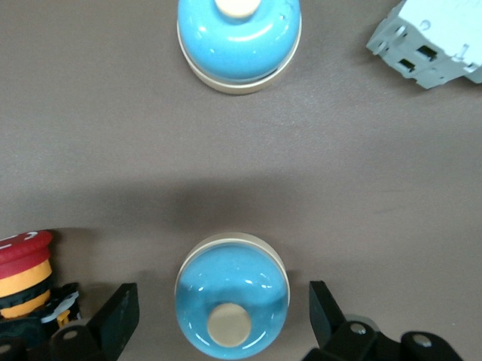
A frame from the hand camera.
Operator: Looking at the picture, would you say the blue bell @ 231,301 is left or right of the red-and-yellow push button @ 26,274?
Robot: right
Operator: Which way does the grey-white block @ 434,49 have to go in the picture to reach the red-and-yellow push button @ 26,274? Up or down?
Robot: down
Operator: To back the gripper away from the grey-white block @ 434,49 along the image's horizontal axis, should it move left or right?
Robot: left
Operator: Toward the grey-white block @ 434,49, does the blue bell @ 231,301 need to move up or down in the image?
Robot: up
